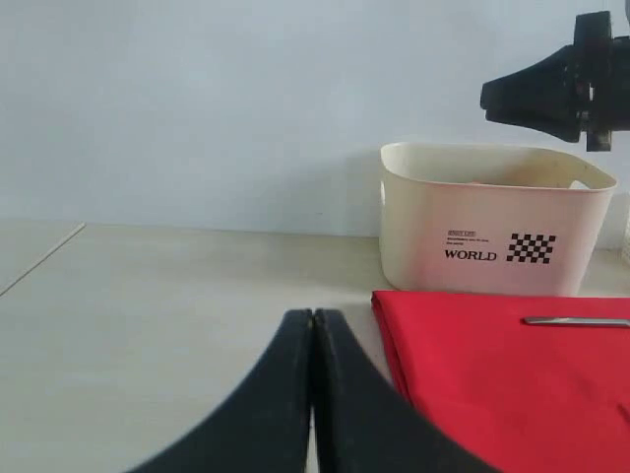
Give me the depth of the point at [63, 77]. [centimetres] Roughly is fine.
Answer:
62 cm.
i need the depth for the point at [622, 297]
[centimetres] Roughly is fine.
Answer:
58 cm.
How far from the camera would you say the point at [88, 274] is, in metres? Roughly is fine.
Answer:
0.58 m.
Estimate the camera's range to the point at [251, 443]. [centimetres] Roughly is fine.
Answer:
6 cm.
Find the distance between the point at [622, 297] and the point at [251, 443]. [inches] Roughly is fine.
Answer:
25 in.
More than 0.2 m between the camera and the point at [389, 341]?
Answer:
Yes.
